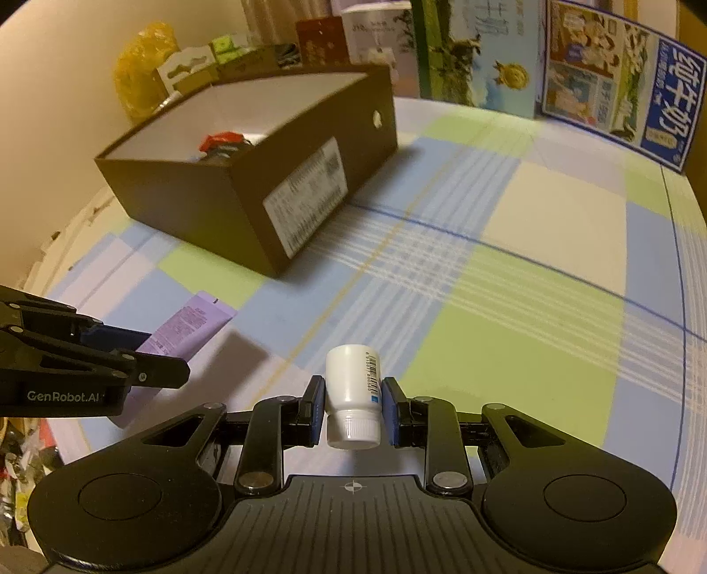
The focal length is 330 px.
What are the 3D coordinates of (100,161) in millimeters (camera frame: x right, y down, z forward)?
(-342, -192, 314)

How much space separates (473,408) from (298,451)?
0.112m

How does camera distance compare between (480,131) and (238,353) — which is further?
(480,131)

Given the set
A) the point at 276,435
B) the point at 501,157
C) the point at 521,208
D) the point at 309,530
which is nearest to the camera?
the point at 309,530

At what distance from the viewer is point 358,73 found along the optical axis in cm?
32.1

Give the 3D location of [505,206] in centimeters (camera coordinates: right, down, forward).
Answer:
(15.2, -9.8, 29.8)

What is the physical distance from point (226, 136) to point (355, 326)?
41.5 centimetres

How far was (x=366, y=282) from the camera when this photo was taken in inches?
10.45

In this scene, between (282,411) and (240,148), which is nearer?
(282,411)

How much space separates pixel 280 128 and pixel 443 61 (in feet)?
1.280

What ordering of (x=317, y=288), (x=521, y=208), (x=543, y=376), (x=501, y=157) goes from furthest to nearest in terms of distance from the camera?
(x=501, y=157)
(x=521, y=208)
(x=317, y=288)
(x=543, y=376)

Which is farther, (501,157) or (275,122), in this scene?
(275,122)

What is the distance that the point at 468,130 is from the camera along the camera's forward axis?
0.407m

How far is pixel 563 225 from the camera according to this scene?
271 millimetres

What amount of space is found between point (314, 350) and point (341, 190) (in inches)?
6.55

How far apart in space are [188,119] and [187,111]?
1.5 cm

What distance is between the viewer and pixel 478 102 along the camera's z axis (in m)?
0.445

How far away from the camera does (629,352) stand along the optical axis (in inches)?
7.31

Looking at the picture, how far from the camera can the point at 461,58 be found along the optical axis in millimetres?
396

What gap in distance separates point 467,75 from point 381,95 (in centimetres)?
23.8

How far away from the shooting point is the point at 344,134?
280 millimetres

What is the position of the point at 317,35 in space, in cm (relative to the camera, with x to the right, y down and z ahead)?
(-7.0, -51.3, 47.4)

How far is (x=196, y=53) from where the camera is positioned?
108.0cm
